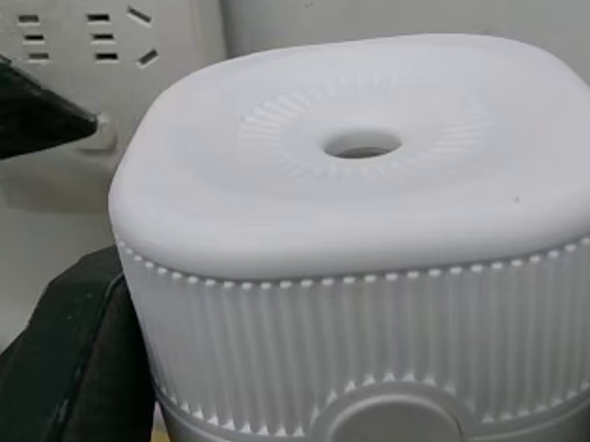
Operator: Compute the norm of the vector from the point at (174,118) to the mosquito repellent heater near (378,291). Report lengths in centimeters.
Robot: 4.0cm.
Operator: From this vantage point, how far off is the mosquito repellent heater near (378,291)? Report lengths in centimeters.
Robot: 6.5cm.
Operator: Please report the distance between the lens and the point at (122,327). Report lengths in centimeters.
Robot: 7.9cm.
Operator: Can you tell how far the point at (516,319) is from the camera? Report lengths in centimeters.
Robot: 6.7cm.
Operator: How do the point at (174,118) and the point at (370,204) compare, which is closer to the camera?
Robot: The point at (370,204).
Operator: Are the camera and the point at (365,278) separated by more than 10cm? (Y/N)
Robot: N.
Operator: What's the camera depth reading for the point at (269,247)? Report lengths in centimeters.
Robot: 6.5cm.
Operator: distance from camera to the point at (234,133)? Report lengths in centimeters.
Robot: 8.7cm.
